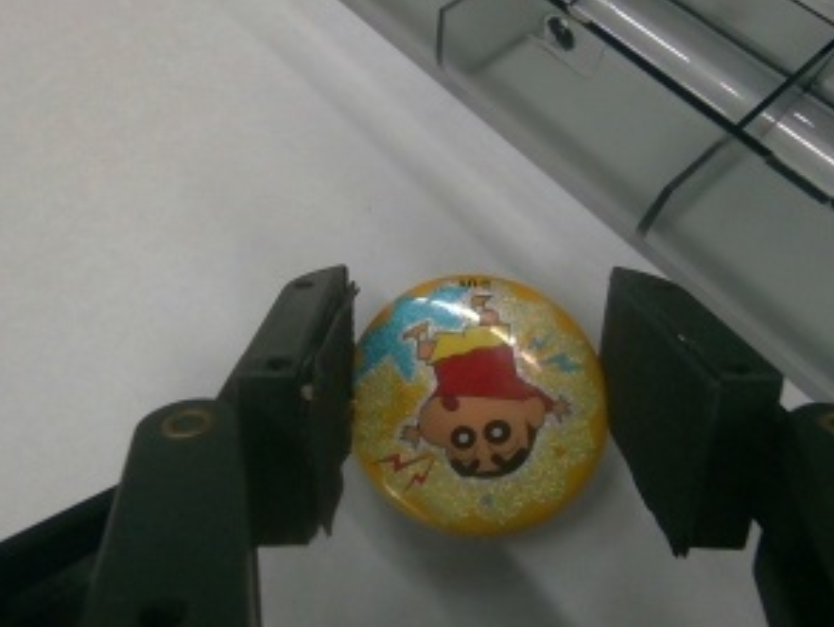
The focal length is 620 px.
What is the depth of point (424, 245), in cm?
13.3
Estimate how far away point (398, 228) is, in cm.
13.5
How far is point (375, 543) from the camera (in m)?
0.11
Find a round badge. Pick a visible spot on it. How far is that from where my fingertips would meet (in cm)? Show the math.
Where the fingertips would meet: at (464, 322), depth ≈ 11.2 cm
Round badge: at (480, 424), depth ≈ 8.5 cm
Forward = object depth - fingertip depth = 8.5 - 11.2 = -2.7 cm
Right of the fingertips ≈ 0.0 cm
Down from the fingertips ≈ 1.2 cm
Distance = √(forward² + right² + down²) = √((-2.7)² + 0.0² + 1.2²) = 3.0 cm
